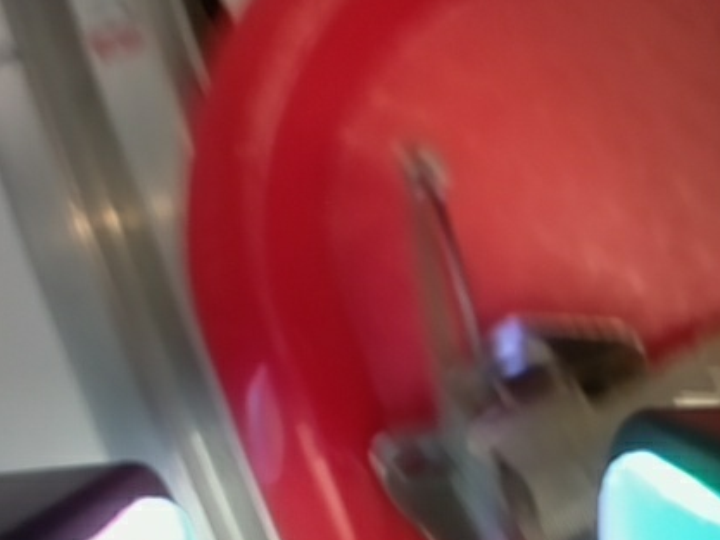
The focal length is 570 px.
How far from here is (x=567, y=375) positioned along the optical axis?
7.9 cm

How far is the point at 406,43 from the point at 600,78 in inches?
1.19

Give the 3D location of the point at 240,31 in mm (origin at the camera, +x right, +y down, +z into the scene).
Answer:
(-15, -31, 75)

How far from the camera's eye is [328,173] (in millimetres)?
87

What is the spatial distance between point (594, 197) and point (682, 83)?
0.90 inches

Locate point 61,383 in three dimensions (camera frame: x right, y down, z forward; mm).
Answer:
(-49, 18, 94)

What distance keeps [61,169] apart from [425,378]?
0.061m

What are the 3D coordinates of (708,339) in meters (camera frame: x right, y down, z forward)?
(0.053, 0.010, 0.082)

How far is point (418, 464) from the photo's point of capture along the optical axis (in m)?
0.080

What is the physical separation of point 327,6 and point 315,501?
66mm

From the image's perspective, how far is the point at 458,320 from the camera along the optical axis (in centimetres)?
8.6

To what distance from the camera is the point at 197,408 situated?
0.085m

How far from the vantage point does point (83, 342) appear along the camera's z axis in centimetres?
8.6

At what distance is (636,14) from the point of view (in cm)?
8.5

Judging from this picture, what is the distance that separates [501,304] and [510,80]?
0.034m

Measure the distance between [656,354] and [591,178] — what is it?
0.097 feet

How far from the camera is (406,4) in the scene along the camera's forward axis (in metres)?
0.083

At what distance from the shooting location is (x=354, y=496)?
0.256ft
